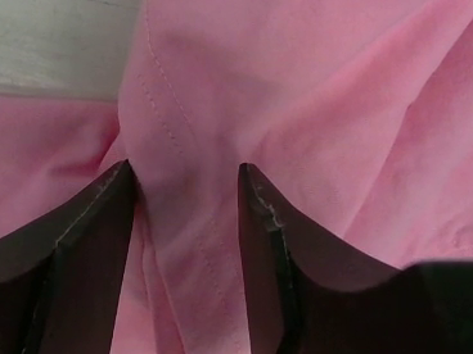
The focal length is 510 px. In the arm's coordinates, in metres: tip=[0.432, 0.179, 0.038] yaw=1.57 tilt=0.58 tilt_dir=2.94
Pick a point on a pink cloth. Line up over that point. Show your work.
Pink cloth: at (392, 68)
Spot straight below the gripper: (182, 163)
Error right in the image ~ 0.066 m
Error up in the image ~ 0.030 m
Image right, in the arm's axes = (cos(yaw), sin(yaw)) = (cos(1.57), sin(1.57)) = (0.001, 1.000)
Image up, in the arm's axes = (-sin(yaw), cos(yaw)) = (-1.000, 0.001)
Move = error right * image right + error up * image up = 0.066 * (0.001, 1.000) + 0.030 * (-1.000, 0.001) = (-0.030, 0.066) m
Goal = tip + move = (0.432, 0.179) + (-0.030, 0.066) = (0.402, 0.245) m
Length of the move = sqrt((-0.030)**2 + 0.066**2) = 0.072 m
Lined up to begin with (within 0.02 m)? 0.072 >= 0.02, so no
